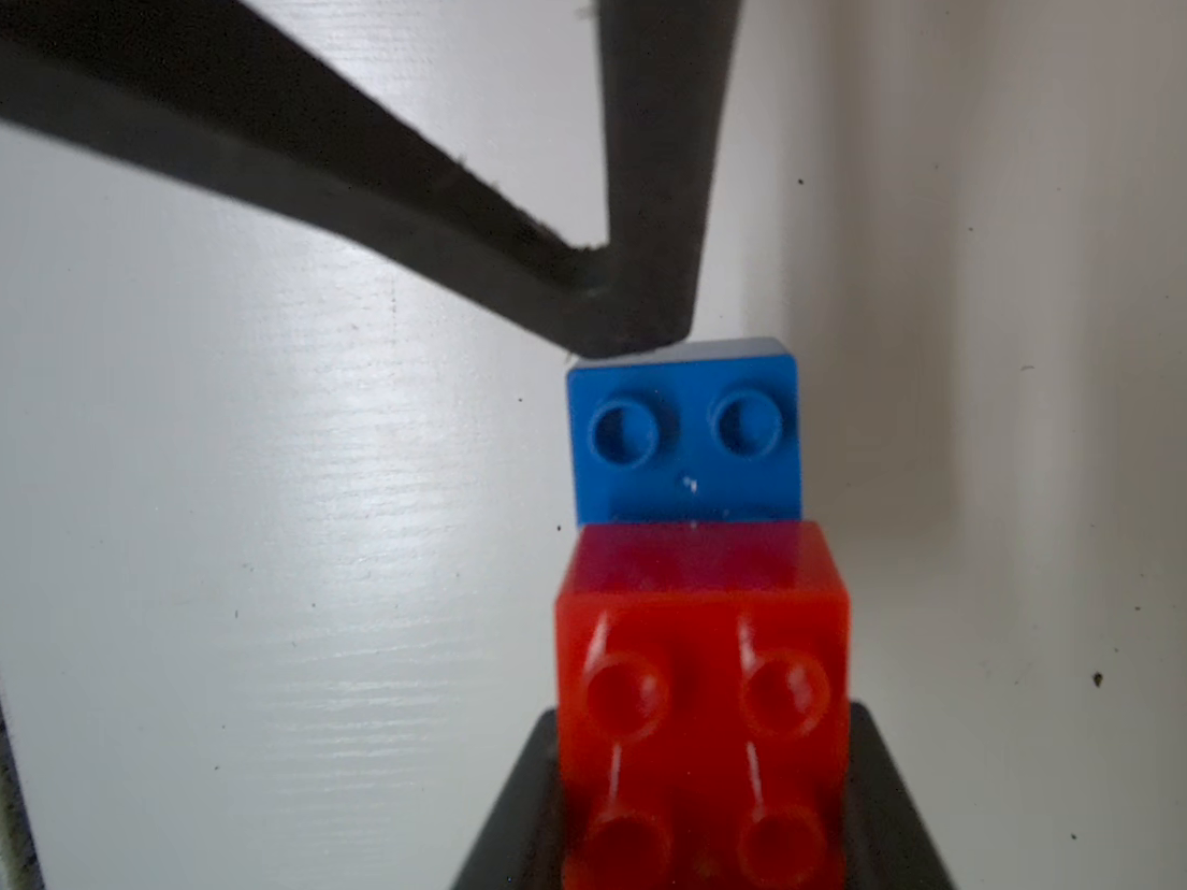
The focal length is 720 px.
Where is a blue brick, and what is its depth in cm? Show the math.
Pixel: (688, 441)
Endpoints: (570, 438), (798, 429)
Apparent span = √((798 − 570)² + (438 − 429)²) = 228 px
Real span ≈ 2.9 cm
Distance = focal length × real span / apparent span = 720 × 2.9 / 228 = 9.2 cm
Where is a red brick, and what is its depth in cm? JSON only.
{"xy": [705, 718], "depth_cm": 7.6}
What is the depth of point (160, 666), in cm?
20.4
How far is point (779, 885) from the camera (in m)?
0.075
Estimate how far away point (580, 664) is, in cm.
7.6
